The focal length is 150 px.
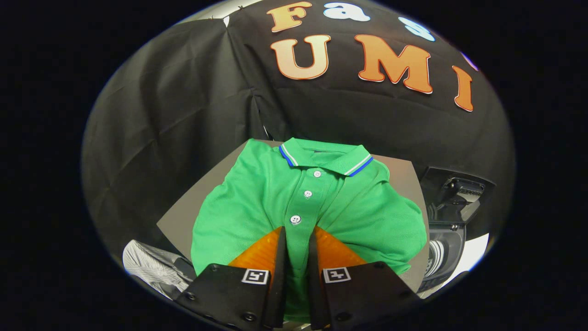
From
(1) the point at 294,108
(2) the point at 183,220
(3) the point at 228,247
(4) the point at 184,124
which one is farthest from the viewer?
(1) the point at 294,108

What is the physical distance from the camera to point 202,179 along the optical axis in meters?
0.263

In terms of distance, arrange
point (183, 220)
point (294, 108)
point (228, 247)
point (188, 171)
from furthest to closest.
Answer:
point (294, 108), point (188, 171), point (183, 220), point (228, 247)

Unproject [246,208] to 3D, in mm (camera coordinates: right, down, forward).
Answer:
(-61, 50, 168)

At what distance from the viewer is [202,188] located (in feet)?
0.796

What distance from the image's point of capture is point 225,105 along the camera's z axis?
710mm

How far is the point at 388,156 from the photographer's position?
779 mm

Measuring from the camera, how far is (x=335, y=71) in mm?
582

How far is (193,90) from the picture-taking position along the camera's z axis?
521 millimetres

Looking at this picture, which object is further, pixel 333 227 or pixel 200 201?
pixel 200 201

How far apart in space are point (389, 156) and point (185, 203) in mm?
957

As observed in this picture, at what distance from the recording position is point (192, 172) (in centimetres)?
68.2

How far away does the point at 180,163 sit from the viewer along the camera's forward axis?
1.992 feet

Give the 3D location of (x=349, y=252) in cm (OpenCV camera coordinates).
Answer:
(3.9, 7.0, 9.4)

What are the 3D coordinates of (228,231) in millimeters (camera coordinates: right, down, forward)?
(-73, 73, 138)

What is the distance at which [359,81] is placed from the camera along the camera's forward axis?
1.865 ft

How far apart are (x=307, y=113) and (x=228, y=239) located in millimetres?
878

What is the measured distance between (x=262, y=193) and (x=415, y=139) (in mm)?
847

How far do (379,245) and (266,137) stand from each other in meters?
1.035

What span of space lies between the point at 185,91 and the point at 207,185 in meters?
0.678

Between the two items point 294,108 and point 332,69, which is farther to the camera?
point 294,108

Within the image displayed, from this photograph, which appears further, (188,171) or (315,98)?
(315,98)

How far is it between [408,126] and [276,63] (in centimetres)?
83.7
